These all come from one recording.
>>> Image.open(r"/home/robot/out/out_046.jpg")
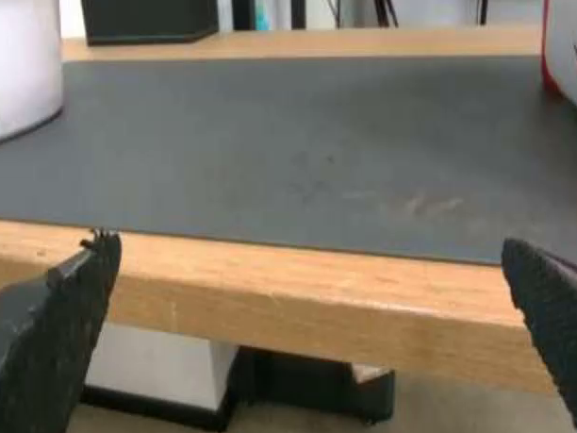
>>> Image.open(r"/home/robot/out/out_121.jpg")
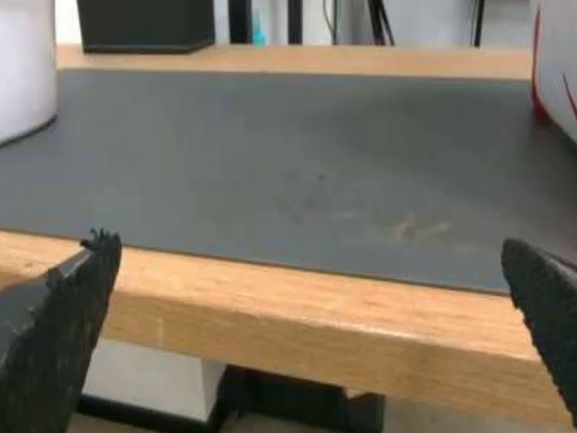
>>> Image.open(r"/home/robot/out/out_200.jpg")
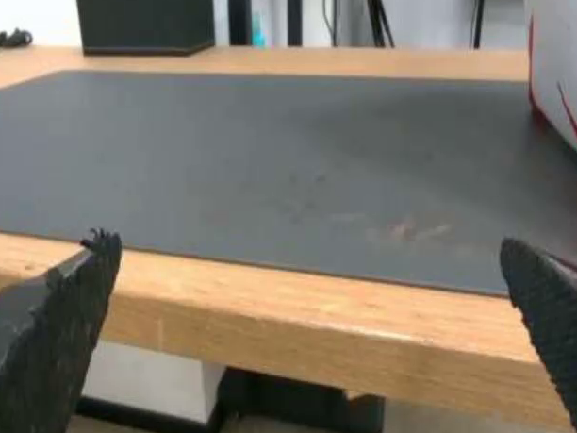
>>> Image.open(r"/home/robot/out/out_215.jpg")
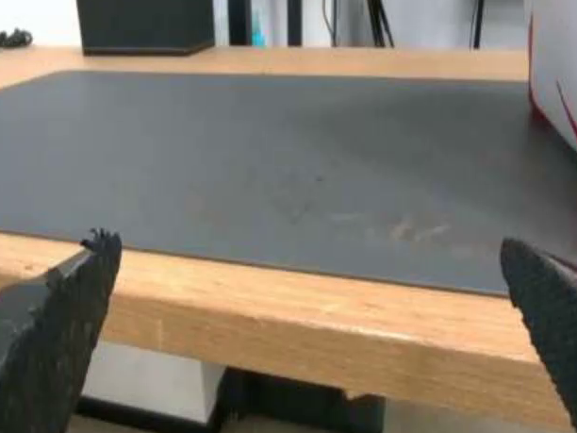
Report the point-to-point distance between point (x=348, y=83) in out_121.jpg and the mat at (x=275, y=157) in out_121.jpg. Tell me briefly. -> Somewhere around 0.223 metres.
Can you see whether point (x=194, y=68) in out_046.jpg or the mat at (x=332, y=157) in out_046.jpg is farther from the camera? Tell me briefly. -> I think point (x=194, y=68) in out_046.jpg.
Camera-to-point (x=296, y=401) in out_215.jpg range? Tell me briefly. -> Approximately 1.206 metres.
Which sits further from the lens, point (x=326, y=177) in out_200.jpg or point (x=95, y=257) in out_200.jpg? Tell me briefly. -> Point (x=326, y=177) in out_200.jpg is deeper.
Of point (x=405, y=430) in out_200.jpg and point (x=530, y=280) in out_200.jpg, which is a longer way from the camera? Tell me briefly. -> Point (x=405, y=430) in out_200.jpg, by depth.
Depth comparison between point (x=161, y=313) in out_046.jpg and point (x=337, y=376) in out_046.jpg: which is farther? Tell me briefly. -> The more distant is point (x=337, y=376) in out_046.jpg.
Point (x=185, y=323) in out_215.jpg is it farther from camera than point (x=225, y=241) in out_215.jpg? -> No.
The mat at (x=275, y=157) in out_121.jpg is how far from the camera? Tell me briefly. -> 0.332 metres, roughly.
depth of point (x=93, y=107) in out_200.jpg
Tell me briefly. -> 0.482 metres.
